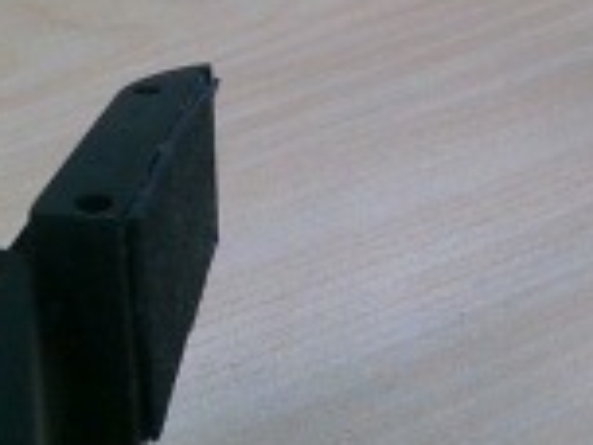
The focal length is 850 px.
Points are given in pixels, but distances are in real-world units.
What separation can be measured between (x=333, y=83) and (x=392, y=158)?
0.024 m

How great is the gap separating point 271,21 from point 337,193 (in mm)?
54

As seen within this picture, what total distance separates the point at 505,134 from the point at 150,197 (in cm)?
12.3

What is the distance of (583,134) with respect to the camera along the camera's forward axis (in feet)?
0.616

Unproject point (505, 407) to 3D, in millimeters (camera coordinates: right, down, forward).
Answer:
(37, 32, 150)

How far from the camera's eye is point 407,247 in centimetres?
16.9

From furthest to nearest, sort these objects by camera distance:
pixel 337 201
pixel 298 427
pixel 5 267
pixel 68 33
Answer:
pixel 68 33 > pixel 337 201 > pixel 298 427 > pixel 5 267

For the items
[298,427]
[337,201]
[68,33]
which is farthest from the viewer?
[68,33]

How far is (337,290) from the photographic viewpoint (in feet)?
0.535

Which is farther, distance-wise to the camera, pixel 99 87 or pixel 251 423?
pixel 99 87

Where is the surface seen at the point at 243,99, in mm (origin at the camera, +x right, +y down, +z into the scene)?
(-11, -28, 190)

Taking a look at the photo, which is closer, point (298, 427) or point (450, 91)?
point (298, 427)

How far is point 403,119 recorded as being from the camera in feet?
0.619

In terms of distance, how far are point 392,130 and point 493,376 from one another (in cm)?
6.0

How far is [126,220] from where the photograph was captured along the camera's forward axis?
77 mm

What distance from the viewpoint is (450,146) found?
0.185 meters

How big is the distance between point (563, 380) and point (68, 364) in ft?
0.331

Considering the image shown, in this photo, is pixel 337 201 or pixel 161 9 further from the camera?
pixel 161 9

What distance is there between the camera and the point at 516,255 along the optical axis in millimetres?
169

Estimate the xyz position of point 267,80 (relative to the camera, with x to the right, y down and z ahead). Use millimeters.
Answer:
(-6, -33, 194)

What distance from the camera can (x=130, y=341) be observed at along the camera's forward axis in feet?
0.265

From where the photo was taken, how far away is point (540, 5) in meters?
0.214

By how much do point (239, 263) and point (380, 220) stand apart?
0.030 m
